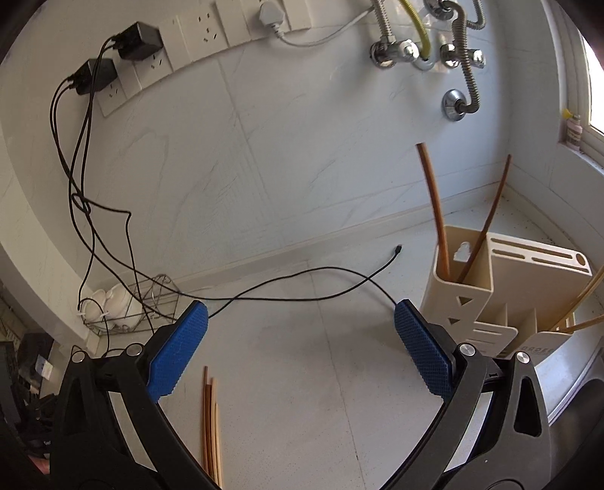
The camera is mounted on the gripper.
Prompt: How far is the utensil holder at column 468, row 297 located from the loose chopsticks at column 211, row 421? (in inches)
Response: 14.3 inches

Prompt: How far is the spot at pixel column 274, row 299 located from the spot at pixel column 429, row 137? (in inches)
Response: 16.4 inches

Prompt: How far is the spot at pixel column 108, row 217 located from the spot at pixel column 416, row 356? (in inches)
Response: 20.1 inches

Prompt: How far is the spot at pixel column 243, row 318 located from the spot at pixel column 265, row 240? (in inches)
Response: 6.0 inches

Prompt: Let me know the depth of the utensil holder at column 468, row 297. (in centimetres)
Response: 15.2 centimetres

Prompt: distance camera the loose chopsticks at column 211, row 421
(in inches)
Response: 9.6 inches

